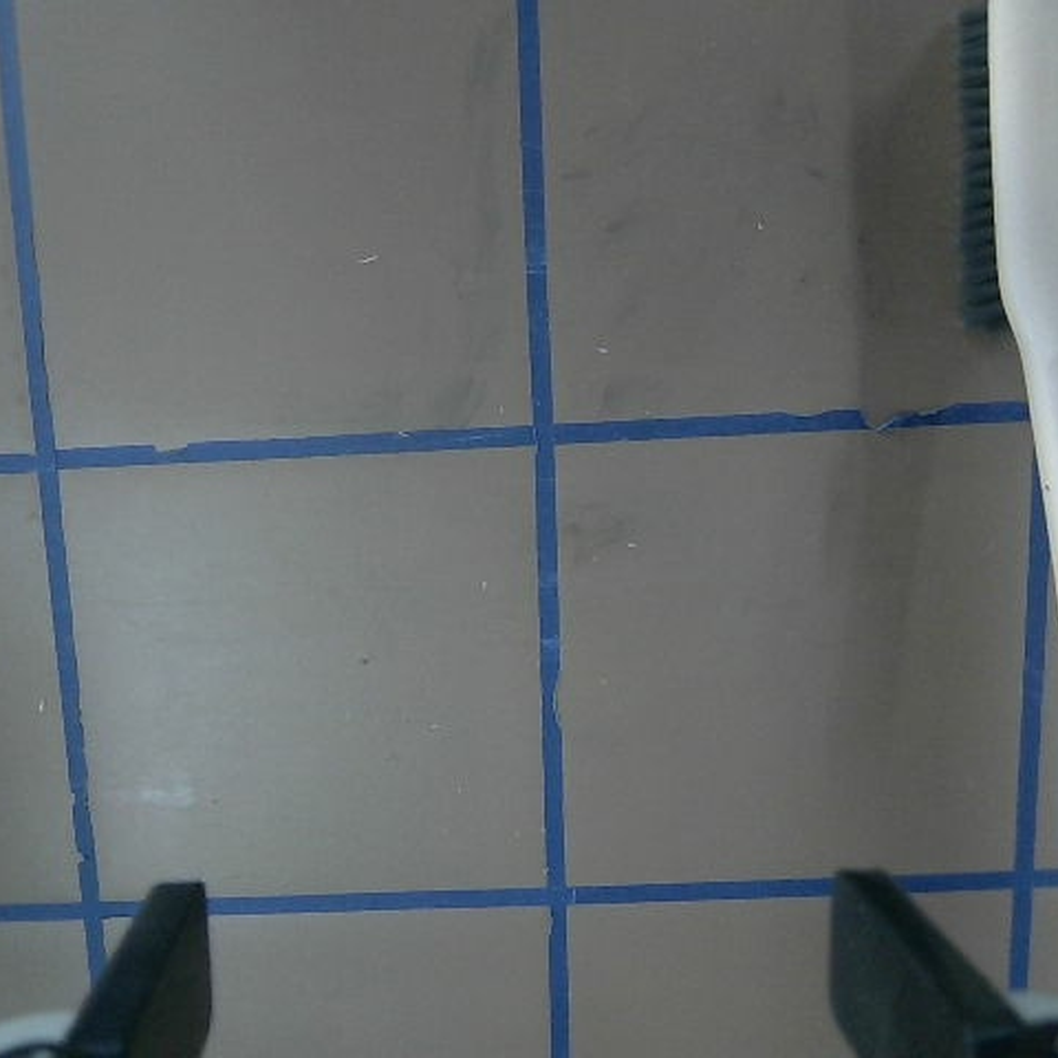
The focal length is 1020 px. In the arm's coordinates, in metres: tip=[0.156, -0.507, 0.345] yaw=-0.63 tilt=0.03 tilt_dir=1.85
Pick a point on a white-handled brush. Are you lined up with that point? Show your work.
White-handled brush: at (1023, 56)
Going straight down, the gripper lands at: (486, 589)
Gap right in the image ≈ 0.218 m
Gap up in the image ≈ 0.222 m
Image right, in the arm's axes = (cos(yaw), sin(yaw)) = (cos(-0.63), sin(-0.63)) = (0.808, -0.589)
Image up, in the arm's axes = (-sin(yaw), cos(yaw)) = (0.589, 0.808)
Move = gap right × image right + gap up × image up = 0.218 × (0.808, -0.589) + 0.222 × (0.589, 0.808) = (0.307, 0.051) m
New position = tip + move = (0.156, -0.507) + (0.307, 0.051) = (0.463, -0.456) m
Distance to move = √(0.307² + 0.051²) = 0.311 m
Lined up (within 0.02 m)? 0.311 ≥ 0.02, so no
